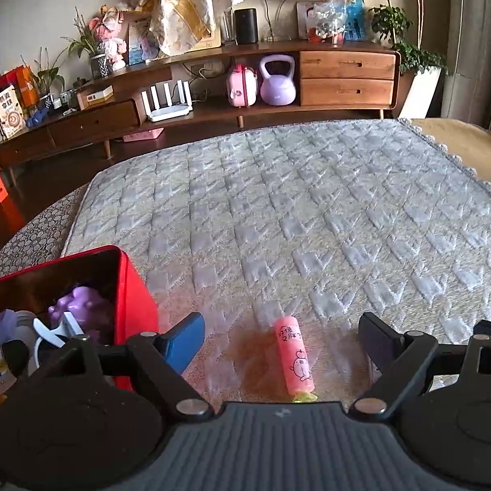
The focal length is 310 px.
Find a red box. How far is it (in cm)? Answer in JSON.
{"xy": [135, 294], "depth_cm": 18.3}
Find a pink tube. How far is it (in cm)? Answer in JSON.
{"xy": [293, 359], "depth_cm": 17.8}
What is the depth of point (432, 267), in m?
0.245
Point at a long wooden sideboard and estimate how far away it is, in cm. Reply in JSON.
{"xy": [217, 109], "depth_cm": 148.2}
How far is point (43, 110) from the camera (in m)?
1.312
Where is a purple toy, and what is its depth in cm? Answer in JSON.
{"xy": [81, 305], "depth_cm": 16.5}
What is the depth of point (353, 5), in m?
1.269
